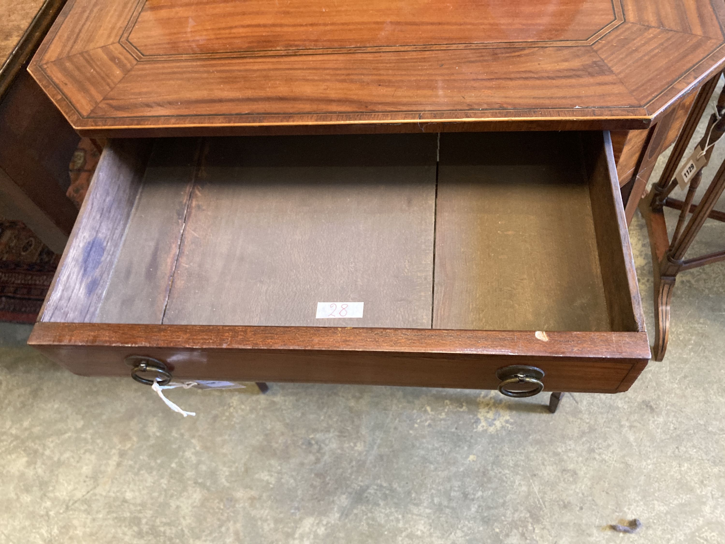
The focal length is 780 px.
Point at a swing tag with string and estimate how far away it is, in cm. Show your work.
Position in the image: (692, 167)
Endpoints: (679, 187), (702, 148)
Size in the image = √((702 - 679)² + (187 - 148)²) = 45 px
Physical size ≈ 4.9 cm
Distance from the camera = focal length × physical size / size in the image = 780 × 4.9 / 45 = 84.9 cm
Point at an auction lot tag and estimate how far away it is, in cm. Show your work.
Position in the image: (339, 310)
Endpoints: (317, 311), (362, 309)
Size in the image = √((362 - 317)² + (311 - 309)²) = 45 px
Physical size ≈ 3.9 cm
Distance from the camera = focal length × physical size / size in the image = 780 × 3.9 / 45 = 67.6 cm
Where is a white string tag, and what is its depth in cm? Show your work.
Position in the image: (169, 402)
Endpoints: (154, 381), (196, 413)
Size in the image = √((196 - 154)² + (413 - 381)²) = 53 px
Physical size ≈ 4.5 cm
Distance from the camera = focal length × physical size / size in the image = 780 × 4.5 / 53 = 66.2 cm
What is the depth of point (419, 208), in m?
0.718
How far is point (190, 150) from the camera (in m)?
0.778
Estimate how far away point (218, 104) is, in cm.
64.8
